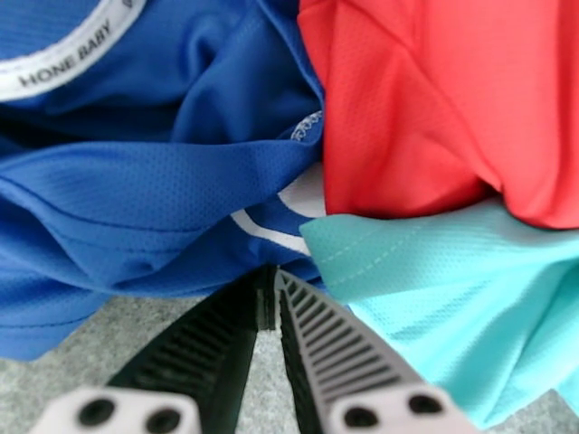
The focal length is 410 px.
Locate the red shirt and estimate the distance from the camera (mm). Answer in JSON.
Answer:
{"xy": [425, 100], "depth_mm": 84}

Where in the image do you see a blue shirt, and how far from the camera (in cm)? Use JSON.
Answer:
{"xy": [137, 181], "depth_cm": 9.0}

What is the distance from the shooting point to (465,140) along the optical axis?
8.9 centimetres

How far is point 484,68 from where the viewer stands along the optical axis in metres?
0.08

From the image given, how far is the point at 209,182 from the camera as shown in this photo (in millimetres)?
102

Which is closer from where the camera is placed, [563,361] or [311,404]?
[311,404]

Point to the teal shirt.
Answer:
(434, 289)

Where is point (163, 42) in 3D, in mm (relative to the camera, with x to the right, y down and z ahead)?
(-35, -48, 114)

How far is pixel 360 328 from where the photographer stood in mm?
96

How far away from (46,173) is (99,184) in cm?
1.1

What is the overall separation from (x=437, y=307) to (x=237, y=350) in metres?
0.06

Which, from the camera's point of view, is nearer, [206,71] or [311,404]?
[311,404]

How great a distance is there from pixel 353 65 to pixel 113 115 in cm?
6.6

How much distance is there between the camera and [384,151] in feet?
0.31

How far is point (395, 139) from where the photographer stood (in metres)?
0.09

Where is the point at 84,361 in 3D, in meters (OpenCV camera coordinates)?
(-0.066, 0.046, 0.133)

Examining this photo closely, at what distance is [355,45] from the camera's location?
0.300 feet

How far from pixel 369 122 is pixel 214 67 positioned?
0.04 meters

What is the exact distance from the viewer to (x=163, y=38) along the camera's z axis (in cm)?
11.4
